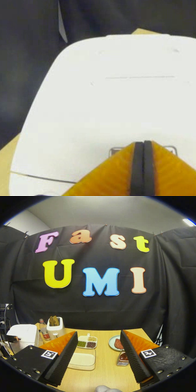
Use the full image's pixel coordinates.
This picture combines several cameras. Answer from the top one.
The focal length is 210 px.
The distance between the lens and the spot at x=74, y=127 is 8 inches.
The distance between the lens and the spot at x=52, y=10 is 31 inches.
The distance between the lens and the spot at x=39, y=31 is 31 inches.
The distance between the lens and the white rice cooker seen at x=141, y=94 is 9 inches.
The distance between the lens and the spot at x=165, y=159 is 5 inches.
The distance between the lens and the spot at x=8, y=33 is 27 inches.
